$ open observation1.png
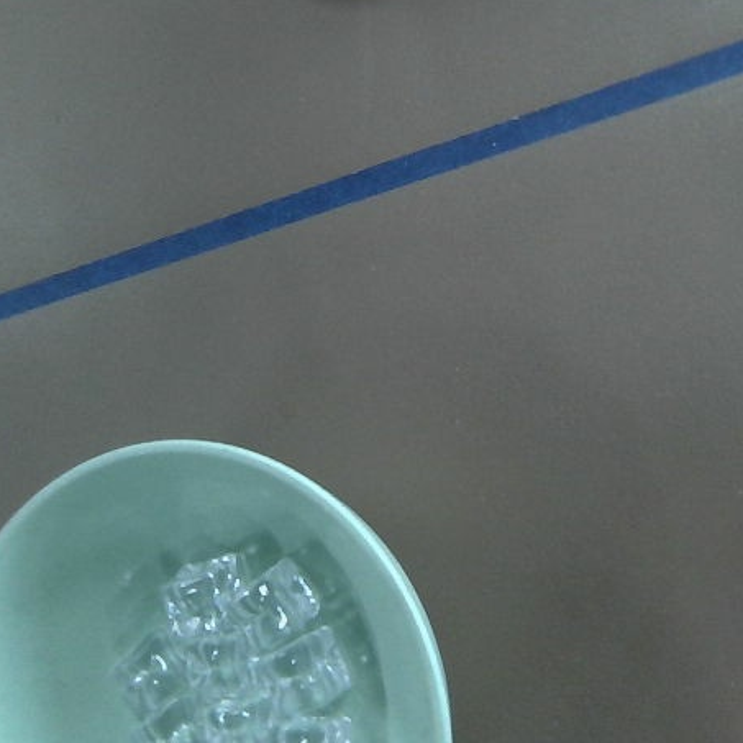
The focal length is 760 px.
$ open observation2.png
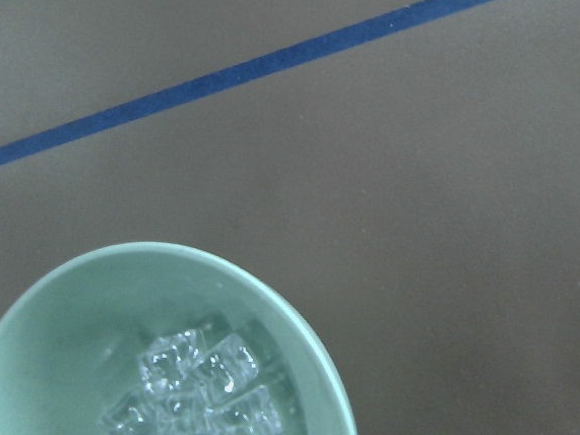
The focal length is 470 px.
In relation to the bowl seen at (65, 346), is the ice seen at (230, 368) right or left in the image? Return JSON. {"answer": "right"}
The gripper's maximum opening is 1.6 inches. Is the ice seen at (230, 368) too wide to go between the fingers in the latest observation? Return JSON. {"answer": false}
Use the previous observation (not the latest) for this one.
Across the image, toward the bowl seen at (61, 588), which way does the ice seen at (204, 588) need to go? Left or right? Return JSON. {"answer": "left"}
